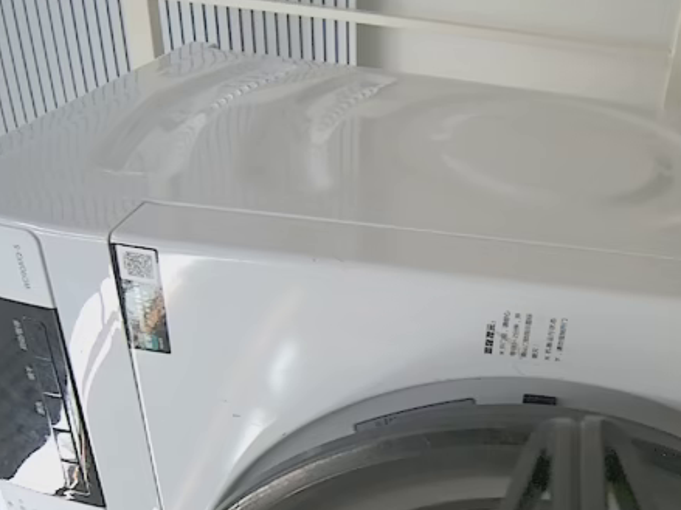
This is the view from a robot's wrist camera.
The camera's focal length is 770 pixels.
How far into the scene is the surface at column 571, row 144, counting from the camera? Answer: 0.691 metres
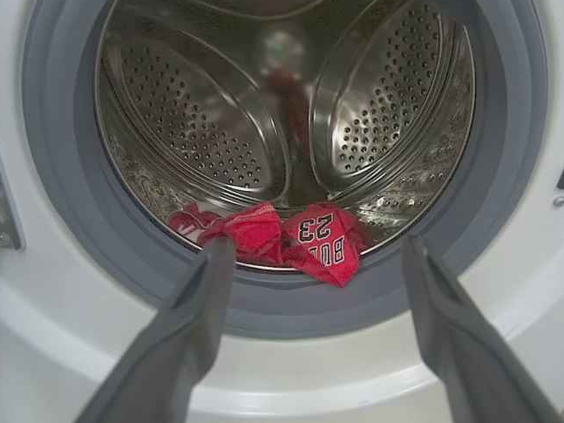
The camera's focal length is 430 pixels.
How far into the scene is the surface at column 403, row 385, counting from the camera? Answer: 0.395 metres
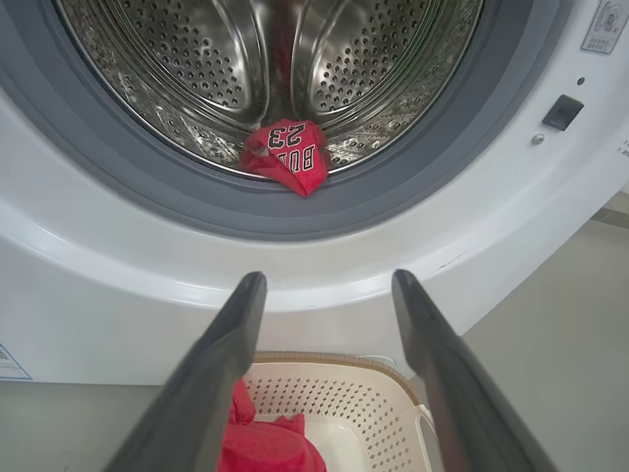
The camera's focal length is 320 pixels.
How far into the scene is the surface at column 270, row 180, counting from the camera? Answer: 0.325 metres
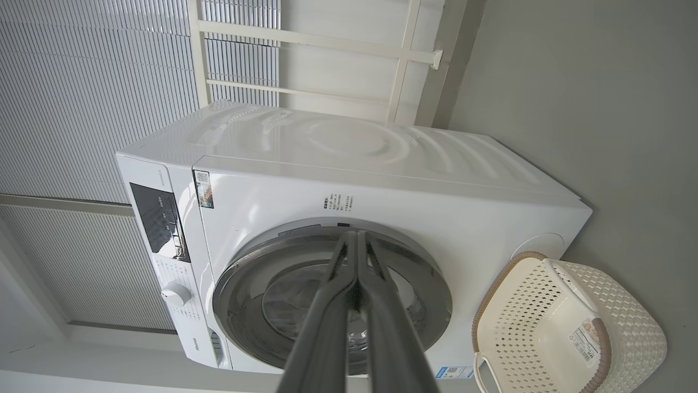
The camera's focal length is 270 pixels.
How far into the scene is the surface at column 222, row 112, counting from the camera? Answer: 0.707 metres
